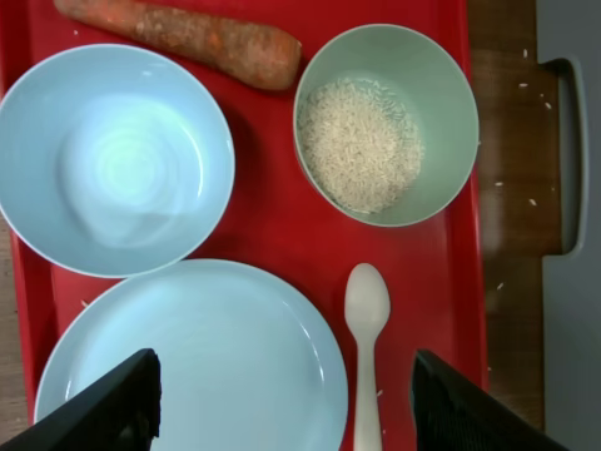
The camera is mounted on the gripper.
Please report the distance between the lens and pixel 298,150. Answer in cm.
Roughly 22.8 cm.
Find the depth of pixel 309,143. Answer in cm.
It's about 25.9 cm away.
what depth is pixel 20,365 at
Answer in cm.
Its depth is about 23.8 cm.
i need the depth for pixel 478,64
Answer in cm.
Close to 31.4 cm.
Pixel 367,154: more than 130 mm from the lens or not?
Yep.
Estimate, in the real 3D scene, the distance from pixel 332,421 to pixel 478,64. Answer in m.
Around 0.282 m.
